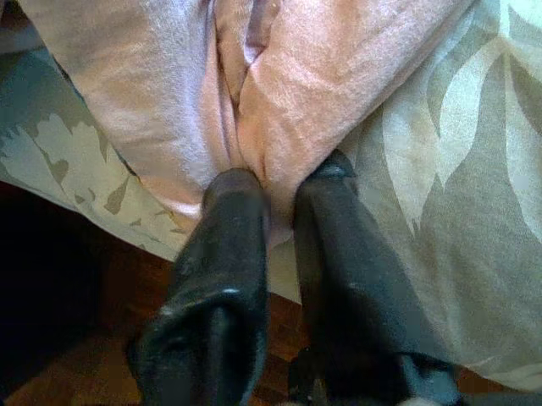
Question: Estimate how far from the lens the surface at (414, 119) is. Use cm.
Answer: 9.1

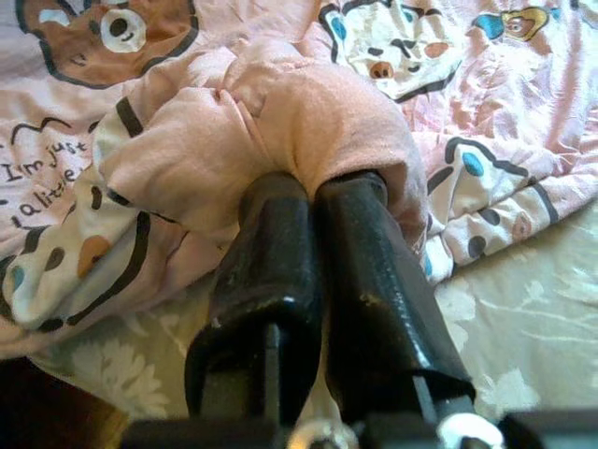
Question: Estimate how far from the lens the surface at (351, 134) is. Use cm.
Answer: 8.0

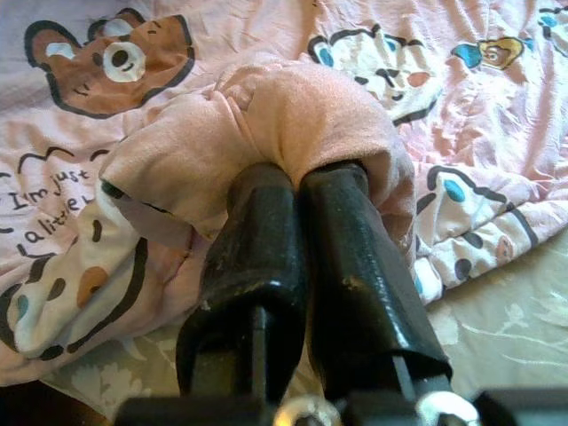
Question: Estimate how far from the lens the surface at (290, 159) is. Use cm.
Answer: 8.6

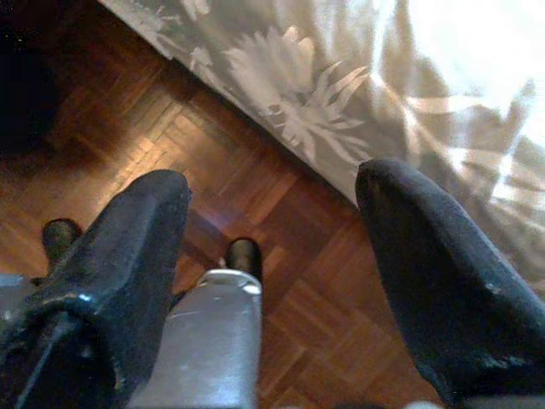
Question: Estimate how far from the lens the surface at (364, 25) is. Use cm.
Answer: 24.0

